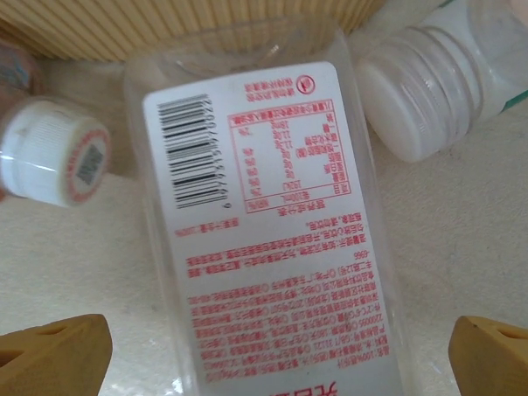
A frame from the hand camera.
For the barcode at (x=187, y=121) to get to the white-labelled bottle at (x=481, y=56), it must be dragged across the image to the right.
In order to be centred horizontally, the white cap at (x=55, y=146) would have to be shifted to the right.
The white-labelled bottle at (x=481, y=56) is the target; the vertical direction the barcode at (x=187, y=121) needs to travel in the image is up.
